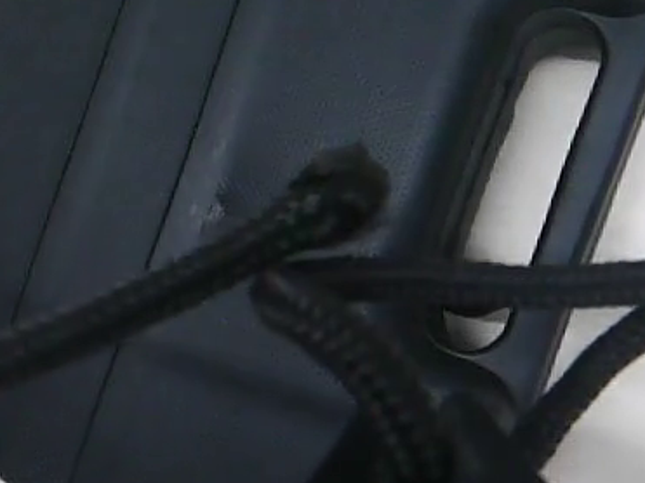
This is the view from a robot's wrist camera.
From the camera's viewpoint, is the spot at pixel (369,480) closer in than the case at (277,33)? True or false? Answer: true
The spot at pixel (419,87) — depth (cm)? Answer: 22.8 cm, roughly.
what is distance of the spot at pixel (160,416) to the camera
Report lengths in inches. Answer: I'd say 9.7 in.
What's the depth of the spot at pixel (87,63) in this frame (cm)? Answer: Depth: 27.3 cm.
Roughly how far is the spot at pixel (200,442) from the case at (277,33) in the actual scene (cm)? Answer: Estimated: 11.7 cm.
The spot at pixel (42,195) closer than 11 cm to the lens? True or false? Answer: false
